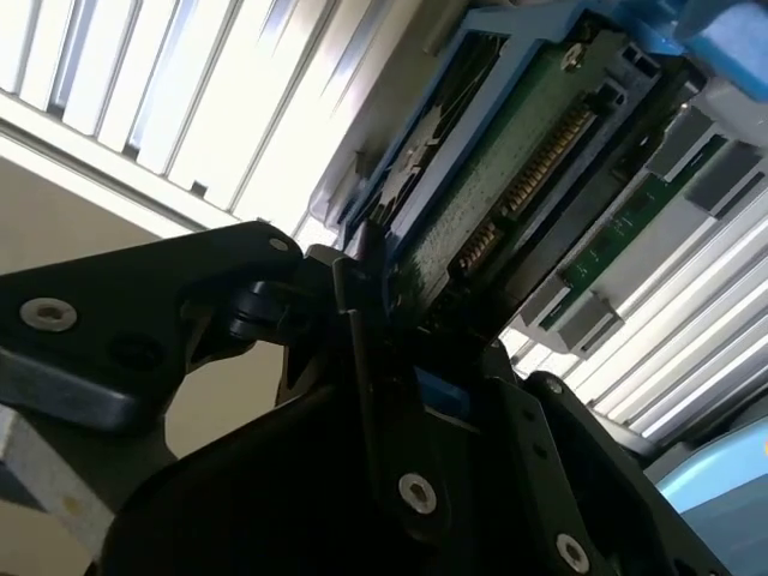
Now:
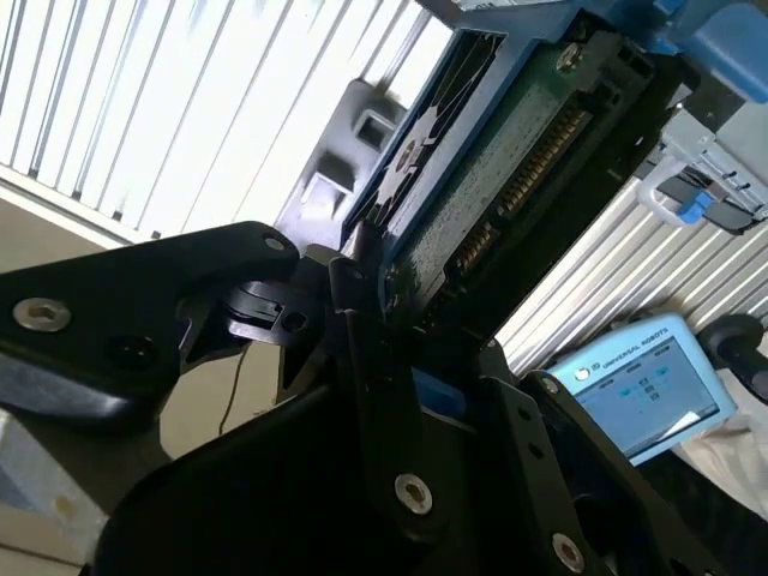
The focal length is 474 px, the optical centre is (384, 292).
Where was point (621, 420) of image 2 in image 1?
out of view
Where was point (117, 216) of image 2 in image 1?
[56, 111]
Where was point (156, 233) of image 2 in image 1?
[132, 146]
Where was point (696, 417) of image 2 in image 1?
out of view
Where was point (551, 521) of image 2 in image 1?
on the gripper
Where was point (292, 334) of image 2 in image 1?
on the gripper
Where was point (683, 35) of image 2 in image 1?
on the gripper
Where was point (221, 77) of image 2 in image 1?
out of view
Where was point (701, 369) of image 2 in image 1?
out of view
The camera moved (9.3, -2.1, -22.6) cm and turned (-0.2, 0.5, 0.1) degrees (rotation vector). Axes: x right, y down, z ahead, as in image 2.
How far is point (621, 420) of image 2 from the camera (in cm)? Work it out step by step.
Same point in image 1: out of view, so can't triangulate
Estimated depth ≈ 59.5 cm
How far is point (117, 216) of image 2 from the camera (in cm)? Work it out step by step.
Same point in image 1: (56, 111)
Lens distortion: small
Without the rotation = (56, 111) rotated by (0.2, -0.5, -0.1) degrees = (49, 109)
Disparity in y = 109 - 216 = -107 px
Pixels from centre = 109 - 292 = -183 px
Depth = (focal length · move down - pixels from centre · move ahead) / disparity = (474 · (-2.1) - (-183) · (-22.6)) / (-107) = (-995.4 - 4135.8) / (-107) = -5131.2 / (-107) = 48.0 cm
